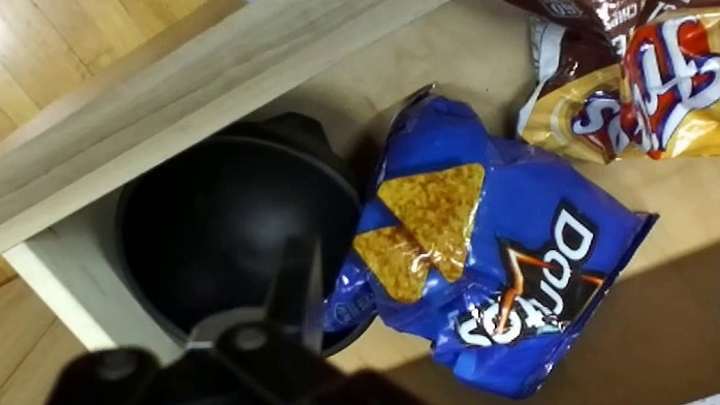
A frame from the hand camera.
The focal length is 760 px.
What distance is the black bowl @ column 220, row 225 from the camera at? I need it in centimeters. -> Approximately 35.5 centimetres.
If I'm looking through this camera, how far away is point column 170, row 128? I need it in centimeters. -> Approximately 26.1 centimetres.
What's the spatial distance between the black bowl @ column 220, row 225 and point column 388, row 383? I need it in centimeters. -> Approximately 26.6 centimetres.
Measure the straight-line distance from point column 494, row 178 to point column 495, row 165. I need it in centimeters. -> Approximately 0.5 centimetres.
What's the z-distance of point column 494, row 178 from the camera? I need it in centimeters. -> Approximately 28.5 centimetres.
